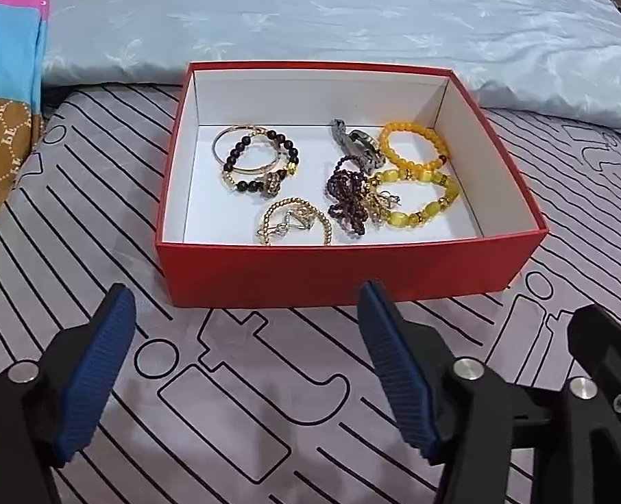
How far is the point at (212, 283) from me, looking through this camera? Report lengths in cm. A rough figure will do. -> 23 cm
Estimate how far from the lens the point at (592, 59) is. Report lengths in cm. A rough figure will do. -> 49 cm
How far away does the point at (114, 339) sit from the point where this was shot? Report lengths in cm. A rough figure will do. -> 9 cm
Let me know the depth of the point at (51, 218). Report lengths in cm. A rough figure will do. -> 27 cm
